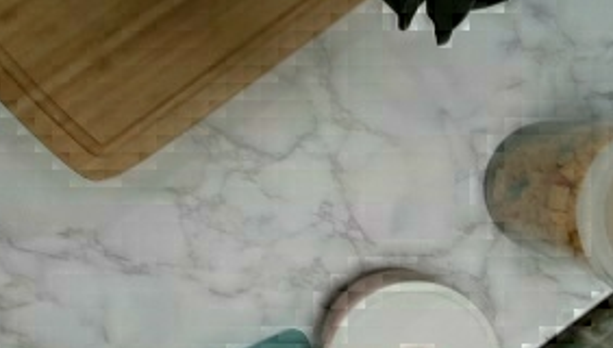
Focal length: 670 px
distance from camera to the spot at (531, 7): 47.7 cm
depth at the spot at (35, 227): 46.4 cm
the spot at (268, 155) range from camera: 47.3 cm
